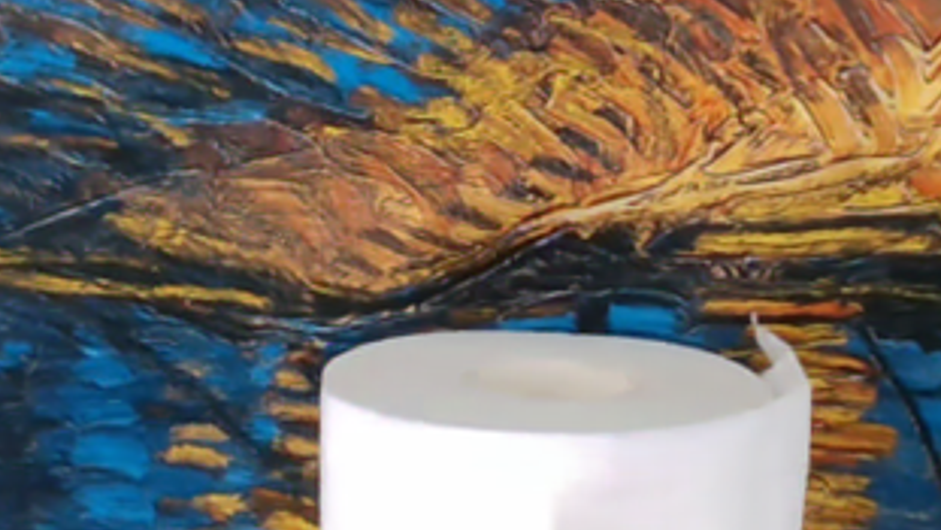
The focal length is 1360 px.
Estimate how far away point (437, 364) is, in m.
0.349
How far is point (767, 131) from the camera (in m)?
0.383
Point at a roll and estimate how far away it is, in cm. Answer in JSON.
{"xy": [509, 440], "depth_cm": 28.8}
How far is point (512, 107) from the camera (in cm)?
38.5
